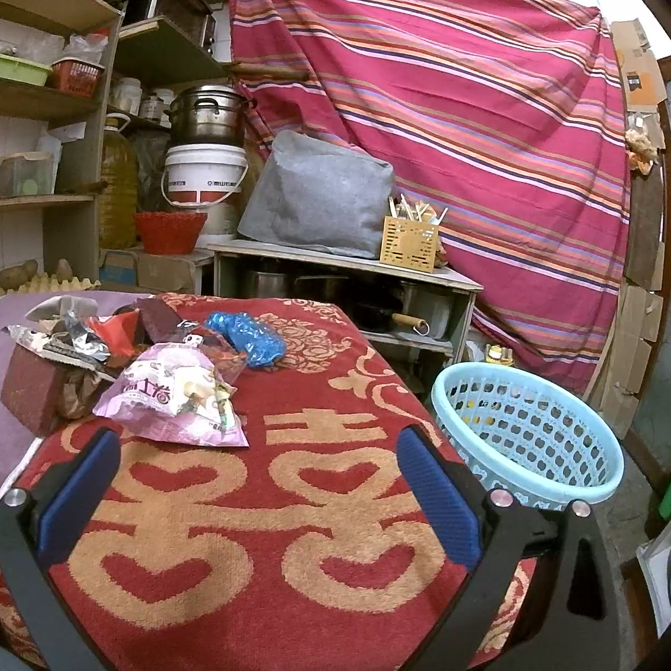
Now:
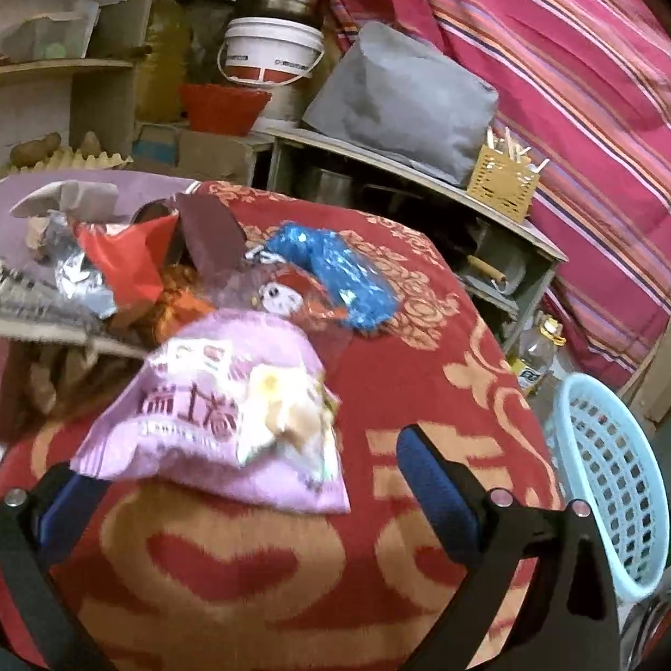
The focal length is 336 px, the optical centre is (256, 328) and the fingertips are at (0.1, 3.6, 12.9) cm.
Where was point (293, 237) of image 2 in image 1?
[215, 320]
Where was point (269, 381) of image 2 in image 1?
[183, 374]
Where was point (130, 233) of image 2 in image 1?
[112, 320]
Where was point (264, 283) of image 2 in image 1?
[185, 336]
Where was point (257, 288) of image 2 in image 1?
[182, 339]
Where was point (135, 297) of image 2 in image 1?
[119, 353]
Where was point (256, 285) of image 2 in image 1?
[180, 338]
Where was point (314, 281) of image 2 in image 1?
[229, 343]
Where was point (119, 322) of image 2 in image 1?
[111, 363]
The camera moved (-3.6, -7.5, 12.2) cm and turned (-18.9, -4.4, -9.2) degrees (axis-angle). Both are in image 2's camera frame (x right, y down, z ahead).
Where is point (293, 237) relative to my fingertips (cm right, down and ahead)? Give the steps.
Same point in image 1: (215, 320)
Lens distortion: small
Corrected for the turn = (215, 320) rotated by (18.9, 4.4, 9.2) degrees = (250, 200)
Disparity in x = 250 - 293 = -43 px
Pixels from centre = 250 - 256 = -6 px
Depth = (focal length * move right - pixels from centre * move ahead) / disparity = (336 * (-3.6) - (-6) * 12.2) / (-43) = (-1209.6 - (-73.2)) / (-43) = -1136.4 / (-43) = 26.4 cm
Right of the camera ~ 3.0 cm
Down from the camera ~ -7.4 cm
From the fingertips = (right, down, depth) - fingertips = (3.0, -7.4, 26.4) - (0.1, 3.6, 12.9) = (2.9, -11.0, 13.5) cm
Between the fingers? no
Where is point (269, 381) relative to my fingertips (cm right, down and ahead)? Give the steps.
Same point in image 1: (183, 374)
Lens distortion: small
Corrected for the turn = (183, 374) rotated by (18.9, 4.4, 9.2) degrees = (211, 252)
Disparity in y = 252 - 381 = -129 px
Pixels from centre = 252 - 328 = -76 px
Depth = (focal length * move down - pixels from centre * move ahead) / disparity = (336 * (-7.5) - (-76) * 12.2) / (-129) = (-2520 - (-927.2)) / (-129) = -1592.8 / (-129) = 12.3 cm
Right of the camera = (x - centre x) * depth / focal length = (269 - 256) * 12.3 / 336 = 0.5 cm
Down from the camera = (y - centre y) * depth / focal length = (381 - 328) * 12.3 / 336 = 1.9 cm
From the fingertips = (right, down, depth) - fingertips = (0.5, 1.9, 12.3) - (0.1, 3.6, 12.9) = (0.4, -1.7, -0.6) cm
Between the fingers? no
